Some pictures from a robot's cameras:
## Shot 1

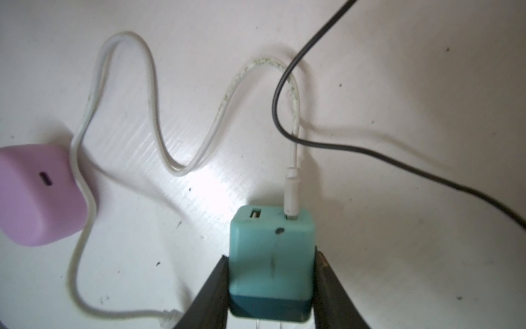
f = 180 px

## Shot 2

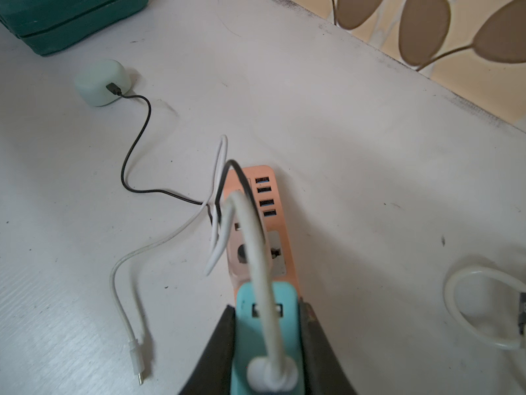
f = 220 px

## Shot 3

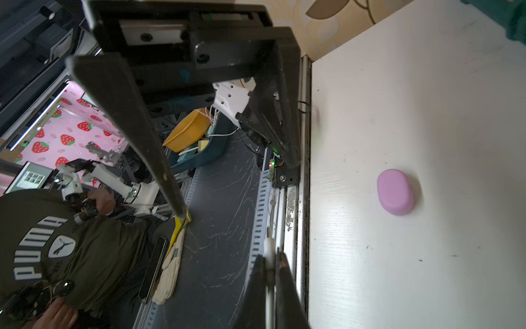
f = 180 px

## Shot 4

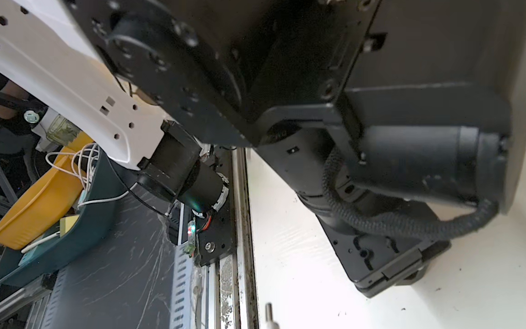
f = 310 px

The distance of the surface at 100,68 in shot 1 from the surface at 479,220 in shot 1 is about 22.9 cm.
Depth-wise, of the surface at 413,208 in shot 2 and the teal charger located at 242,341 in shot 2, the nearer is the teal charger located at 242,341 in shot 2.
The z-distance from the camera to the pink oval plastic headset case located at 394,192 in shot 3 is 25.3 cm.
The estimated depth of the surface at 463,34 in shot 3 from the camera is 29.2 cm.
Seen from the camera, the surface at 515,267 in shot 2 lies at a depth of 20.9 cm.
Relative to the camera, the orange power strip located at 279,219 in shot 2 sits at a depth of 19.0 cm.
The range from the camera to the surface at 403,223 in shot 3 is 24.5 cm.
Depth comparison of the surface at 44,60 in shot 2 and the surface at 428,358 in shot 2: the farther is the surface at 44,60 in shot 2.
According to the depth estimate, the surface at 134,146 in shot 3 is 10.1 cm from the camera.
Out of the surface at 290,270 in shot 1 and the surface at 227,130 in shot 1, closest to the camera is the surface at 290,270 in shot 1.
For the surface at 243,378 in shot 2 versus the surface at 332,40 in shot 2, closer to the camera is the surface at 243,378 in shot 2.
